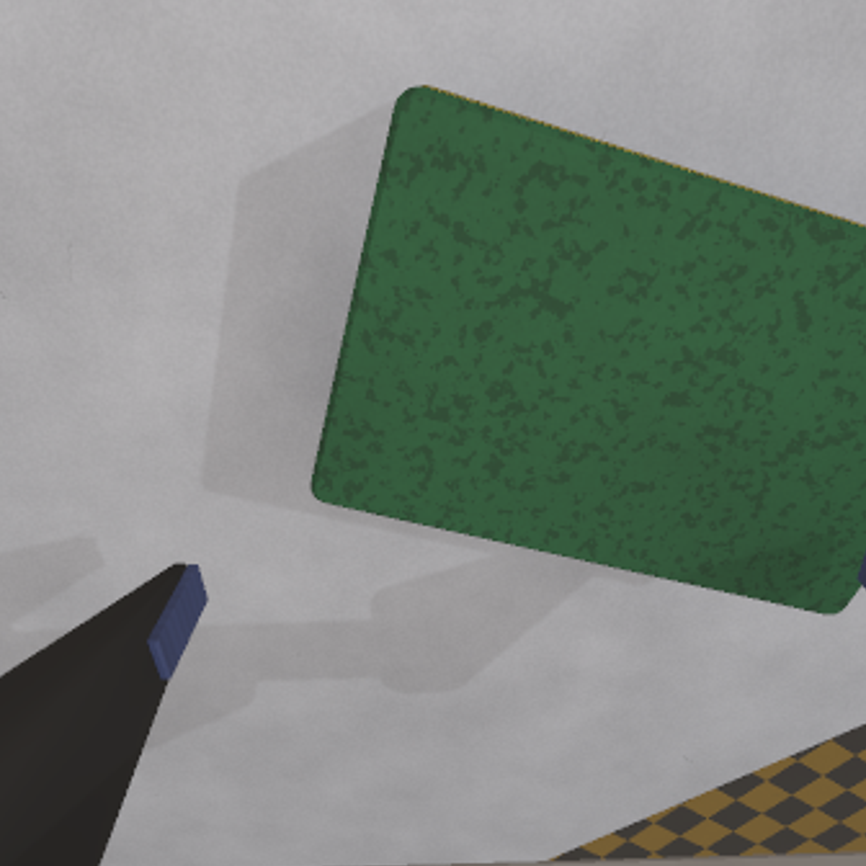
(1) I need to point straight at the sponge @ (653, 359). How much left/right, how much up/down, in mm? Just the number. Use signs: + is left and down.
Solution: -17, -36
(2) how far ahead along the gripper direction is the point at (228, 558)
In mm, please. Just the number.
Solution: 30
(3) How much lateral travel brings the tool tip in line with the point at (228, 558), in mm? Just the number. Count left as positive.
Solution: +64
